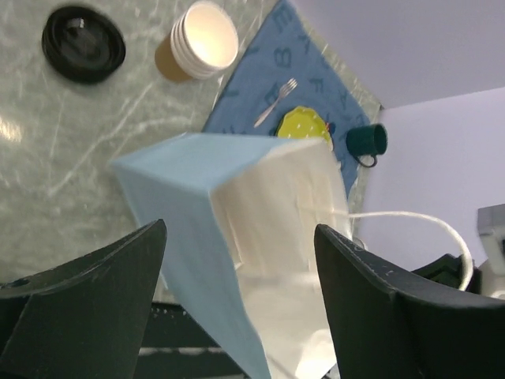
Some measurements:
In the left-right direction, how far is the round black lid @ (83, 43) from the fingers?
Left by 21.6 cm.
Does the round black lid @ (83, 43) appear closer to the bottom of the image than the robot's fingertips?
No.
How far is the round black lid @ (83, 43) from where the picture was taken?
39.5 cm.
